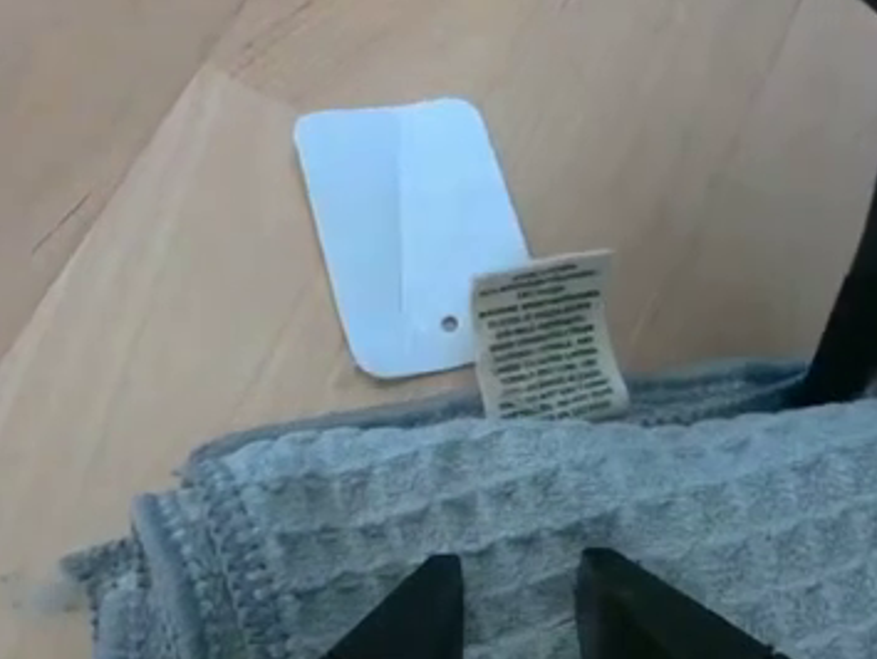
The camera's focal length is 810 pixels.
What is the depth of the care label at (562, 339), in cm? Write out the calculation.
Real size ≈ 2.4 cm
Opposite edges: (476, 350), (611, 333)
Size in pixels = √((611 - 476)² + (350 - 333)²) = 136 px
Depth = focal length × real size / size in pixels = 810 × 2.4 / 136 = 14.3 cm
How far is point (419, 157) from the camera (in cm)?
14.6
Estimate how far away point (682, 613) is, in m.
0.083
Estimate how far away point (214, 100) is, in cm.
14.2
